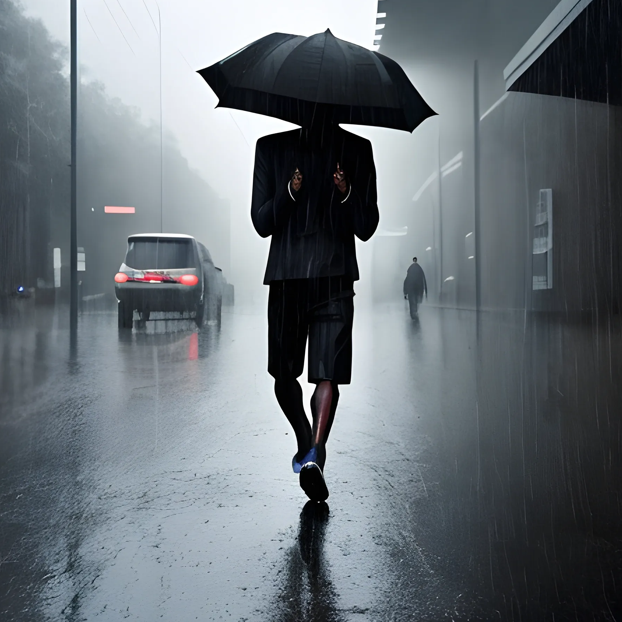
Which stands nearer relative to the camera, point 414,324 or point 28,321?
point 414,324

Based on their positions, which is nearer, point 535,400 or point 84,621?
point 84,621

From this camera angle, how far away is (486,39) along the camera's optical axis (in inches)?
1030

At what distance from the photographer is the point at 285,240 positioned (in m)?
4.00

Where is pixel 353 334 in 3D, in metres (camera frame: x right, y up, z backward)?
(0.95, -0.52, -18.85)

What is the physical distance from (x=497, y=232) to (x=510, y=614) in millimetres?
26197

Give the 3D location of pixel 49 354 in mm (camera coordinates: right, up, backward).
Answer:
(-4174, -690, -13559)

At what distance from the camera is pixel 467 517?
3.79 metres

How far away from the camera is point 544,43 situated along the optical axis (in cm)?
1413

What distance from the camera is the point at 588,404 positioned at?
7177mm

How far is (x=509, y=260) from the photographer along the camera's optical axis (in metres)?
27.1

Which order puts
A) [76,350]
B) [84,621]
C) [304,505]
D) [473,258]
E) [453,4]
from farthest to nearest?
[473,258]
[453,4]
[76,350]
[304,505]
[84,621]

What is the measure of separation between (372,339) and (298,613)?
13612 millimetres

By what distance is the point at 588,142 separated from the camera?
61.0 ft

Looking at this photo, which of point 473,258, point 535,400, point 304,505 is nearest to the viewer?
point 304,505

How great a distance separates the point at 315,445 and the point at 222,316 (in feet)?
72.6

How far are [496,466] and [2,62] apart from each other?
126 ft

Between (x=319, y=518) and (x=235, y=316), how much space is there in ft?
73.4

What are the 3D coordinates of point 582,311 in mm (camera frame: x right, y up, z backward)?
(6533, -7, -20670)

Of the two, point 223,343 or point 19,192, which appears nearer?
point 223,343

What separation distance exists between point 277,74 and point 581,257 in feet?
56.4

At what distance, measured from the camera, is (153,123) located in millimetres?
54410

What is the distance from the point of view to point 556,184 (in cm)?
2058
